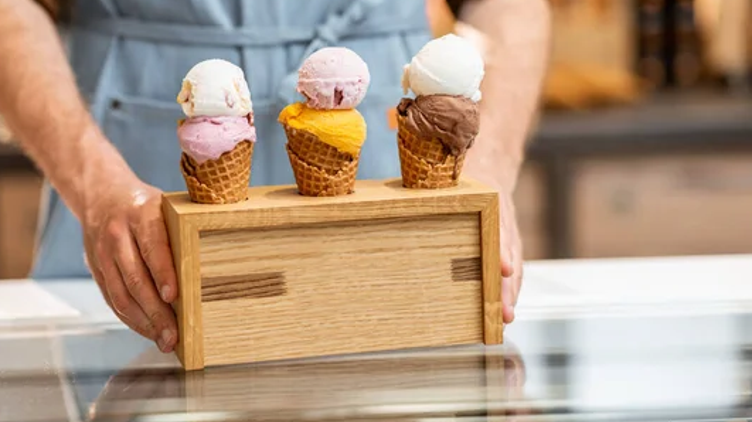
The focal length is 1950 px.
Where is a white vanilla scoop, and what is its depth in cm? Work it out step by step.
Position in the image: (445, 68)
Opposite edges: (404, 75), (483, 64)
Size in pixels = sqrt((483 - 404)^2 + (75 - 64)^2) = 80 px
True size ≈ 6.5 cm
Distance = focal length * true size / size in pixels = 1950 * 6.5 / 80 = 158.4 cm
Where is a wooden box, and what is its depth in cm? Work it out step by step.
Position in the image: (336, 274)
Opposite edges: (180, 282), (497, 262)
Size in pixels = sqrt((497 - 180)^2 + (282 - 262)^2) = 318 px
True size ≈ 25.4 cm
Distance = focal length * true size / size in pixels = 1950 * 25.4 / 318 = 155.8 cm
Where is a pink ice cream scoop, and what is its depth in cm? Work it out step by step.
Position in the image: (214, 135)
Opposite edges: (180, 142), (255, 128)
Size in pixels = sqrt((255 - 180)^2 + (142 - 128)^2) = 76 px
True size ≈ 6.0 cm
Distance = focal length * true size / size in pixels = 1950 * 6.0 / 76 = 153.9 cm
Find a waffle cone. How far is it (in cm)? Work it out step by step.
Position in the image: (320, 166)
Opposite edges: (286, 139), (353, 190)
Size in pixels = sqrt((353 - 286)^2 + (190 - 139)^2) = 84 px
True size ≈ 6.7 cm
Distance = focal length * true size / size in pixels = 1950 * 6.7 / 84 = 155.5 cm
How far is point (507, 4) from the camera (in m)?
2.036
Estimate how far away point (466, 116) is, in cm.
158.6
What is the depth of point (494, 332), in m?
1.603
